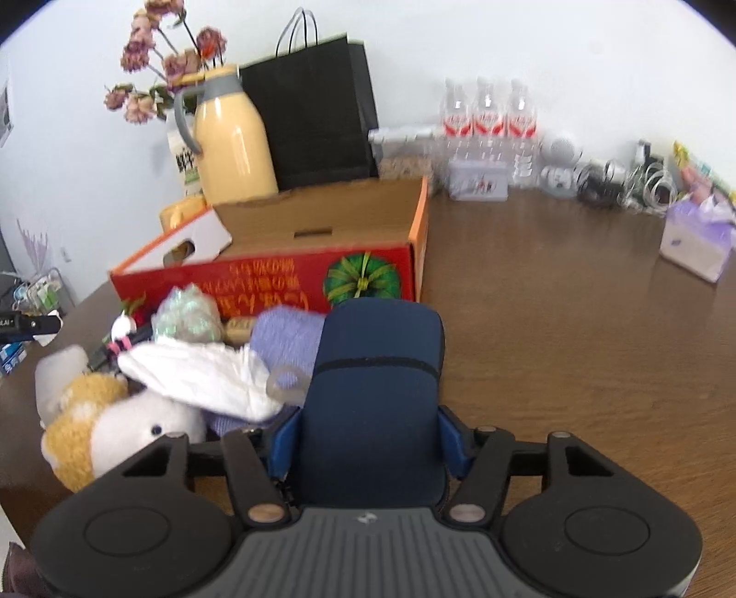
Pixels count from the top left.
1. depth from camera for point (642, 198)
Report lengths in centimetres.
46.5cm.
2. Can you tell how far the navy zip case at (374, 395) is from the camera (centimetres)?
12.3cm.
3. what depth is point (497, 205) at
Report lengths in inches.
19.9in.
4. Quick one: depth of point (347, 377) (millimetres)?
128mm.
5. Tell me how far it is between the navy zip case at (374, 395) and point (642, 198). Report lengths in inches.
27.2in.
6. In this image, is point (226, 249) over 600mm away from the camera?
No.
